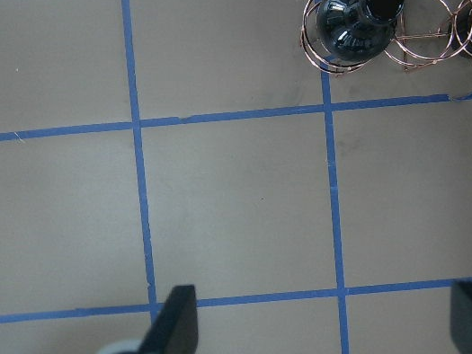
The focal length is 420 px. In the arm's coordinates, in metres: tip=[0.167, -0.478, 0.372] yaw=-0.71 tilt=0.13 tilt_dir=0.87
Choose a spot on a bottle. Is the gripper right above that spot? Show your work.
Bottle: pixel (369, 34)
Where the gripper would land: (301, 188)
Gap right in the picture ~ 0.056 m
Gap up in the picture ~ 0.145 m
Picture right, in the arm's axes = (cos(yaw), sin(yaw)) = (cos(-0.71), sin(-0.71)) = (0.758, -0.652)
Picture up, in the arm's axes = (-sin(yaw), cos(yaw)) = (0.652, 0.758)
Move = gap right * picture right + gap up * picture up = 0.056 * (0.758, -0.652) + 0.145 * (0.652, 0.758) = (0.137, 0.073) m
Target = tip + move = (0.167, -0.478) + (0.137, 0.073) = (0.304, -0.405) m
Distance to move = sqrt(0.137**2 + 0.073**2) = 0.155 m
Lined up (within 0.02 m)? 0.155 >= 0.02, so no
